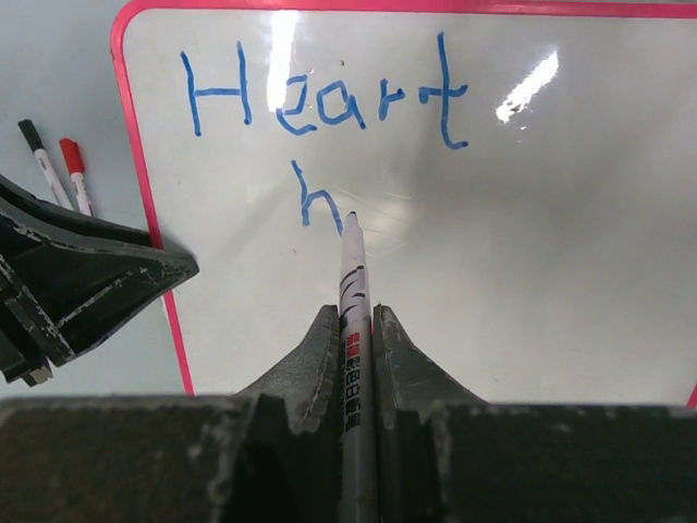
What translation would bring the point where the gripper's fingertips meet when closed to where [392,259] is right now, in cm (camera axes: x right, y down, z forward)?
(2.2, -1.9, 12.2)

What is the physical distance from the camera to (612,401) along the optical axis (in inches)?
12.03

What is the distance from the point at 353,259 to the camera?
0.524 feet

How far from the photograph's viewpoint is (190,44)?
0.738 feet

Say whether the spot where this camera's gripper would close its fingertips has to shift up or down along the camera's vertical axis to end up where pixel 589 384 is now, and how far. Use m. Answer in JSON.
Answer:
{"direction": "down", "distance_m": 0.063}

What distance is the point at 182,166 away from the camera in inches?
10.03

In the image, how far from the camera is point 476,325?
287mm

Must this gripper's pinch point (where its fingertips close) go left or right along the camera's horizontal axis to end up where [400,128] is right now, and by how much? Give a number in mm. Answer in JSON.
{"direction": "right", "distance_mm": 23}

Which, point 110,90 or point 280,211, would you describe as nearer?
point 280,211

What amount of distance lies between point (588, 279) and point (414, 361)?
0.212 meters

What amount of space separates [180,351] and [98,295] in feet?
0.291

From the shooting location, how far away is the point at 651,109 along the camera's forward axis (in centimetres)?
22.3

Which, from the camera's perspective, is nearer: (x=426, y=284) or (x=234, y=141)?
(x=234, y=141)

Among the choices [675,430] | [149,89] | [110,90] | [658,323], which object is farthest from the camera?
[110,90]

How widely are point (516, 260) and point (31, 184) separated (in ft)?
1.456

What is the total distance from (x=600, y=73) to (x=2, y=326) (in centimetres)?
29.7

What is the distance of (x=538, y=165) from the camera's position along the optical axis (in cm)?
23.9

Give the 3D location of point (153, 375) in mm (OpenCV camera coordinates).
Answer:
(-159, 93, 383)

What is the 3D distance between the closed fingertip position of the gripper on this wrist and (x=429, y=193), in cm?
12.2

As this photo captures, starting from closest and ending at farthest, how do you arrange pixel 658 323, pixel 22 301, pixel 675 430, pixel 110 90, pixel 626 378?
pixel 675 430 < pixel 22 301 < pixel 658 323 < pixel 626 378 < pixel 110 90

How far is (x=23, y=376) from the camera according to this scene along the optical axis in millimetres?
217

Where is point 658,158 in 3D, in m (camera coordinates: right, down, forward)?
(0.158, -0.052, 0.233)

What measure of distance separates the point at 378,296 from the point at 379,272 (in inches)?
0.65

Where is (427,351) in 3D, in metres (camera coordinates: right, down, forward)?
(0.051, 0.058, 0.300)

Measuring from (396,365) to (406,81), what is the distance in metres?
0.172

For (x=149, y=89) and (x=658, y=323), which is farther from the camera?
(x=658, y=323)

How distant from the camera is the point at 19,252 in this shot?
8.22 inches
